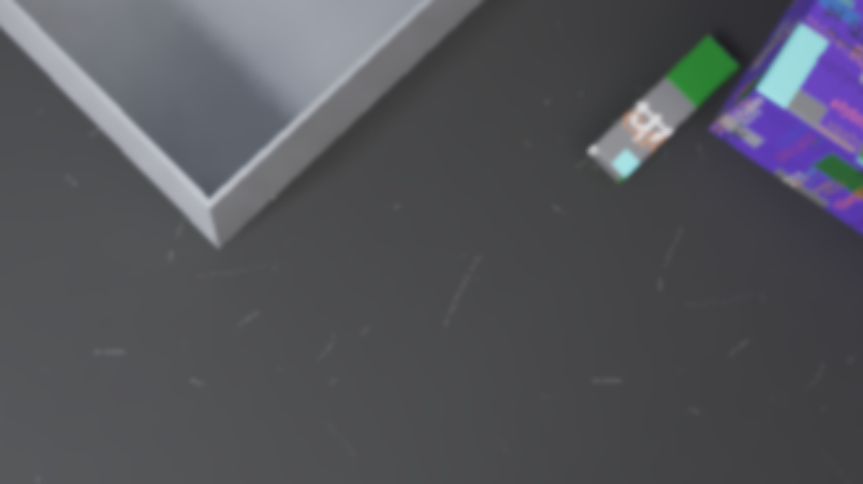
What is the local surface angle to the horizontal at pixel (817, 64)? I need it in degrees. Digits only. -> 0
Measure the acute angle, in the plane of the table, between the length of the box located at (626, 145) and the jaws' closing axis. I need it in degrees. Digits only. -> 44
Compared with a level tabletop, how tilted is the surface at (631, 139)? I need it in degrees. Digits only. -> 0
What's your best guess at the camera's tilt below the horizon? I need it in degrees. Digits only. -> 77
